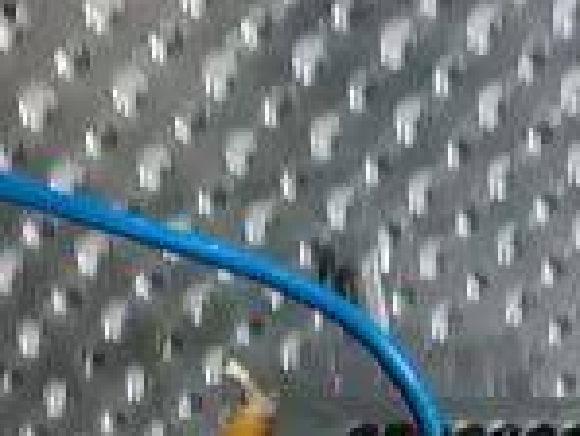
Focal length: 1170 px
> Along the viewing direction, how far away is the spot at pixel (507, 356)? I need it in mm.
311 mm from the camera.
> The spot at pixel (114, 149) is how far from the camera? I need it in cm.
About 27.6 cm.
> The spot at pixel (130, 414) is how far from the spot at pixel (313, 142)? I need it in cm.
roughly 9.1 cm
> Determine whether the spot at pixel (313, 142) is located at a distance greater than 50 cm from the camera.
no
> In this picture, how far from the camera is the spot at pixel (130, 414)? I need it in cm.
It's about 31.3 cm away.
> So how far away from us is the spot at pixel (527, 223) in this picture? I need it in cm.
Estimated at 29.1 cm.
